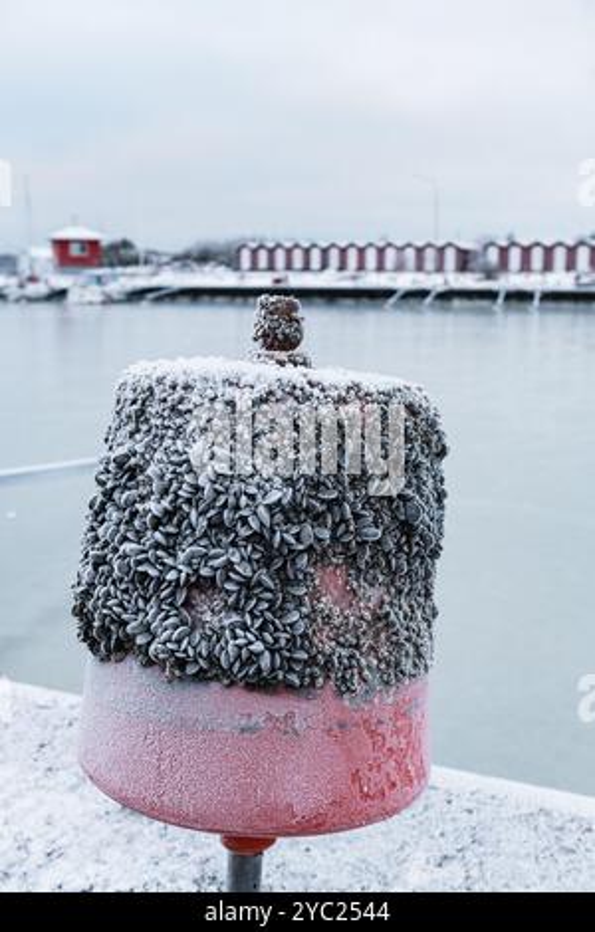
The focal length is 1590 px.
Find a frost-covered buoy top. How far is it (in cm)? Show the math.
Location: (264, 520)
Edge pixels: (86, 532), (443, 512)
Span in pixels = sqrt((443 - 86)**2 + (532 - 512)**2) = 358 px
True span ~ 40.8 cm
Distance = focal length * true span / span in pixels = 1590 * 40.8 / 358 = 181.2 cm
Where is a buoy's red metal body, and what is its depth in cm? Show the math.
Location: (250, 752)
Edge pixels: (84, 740), (425, 768)
Span in pixels = sqrt((425 - 84)**2 + (768 - 740)**2) = 342 px
True span ~ 39.2 cm
Distance = focal length * true span / span in pixels = 1590 * 39.2 / 342 = 182.2 cm
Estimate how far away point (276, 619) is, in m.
1.788
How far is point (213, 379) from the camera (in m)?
1.814
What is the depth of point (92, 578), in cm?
191.9
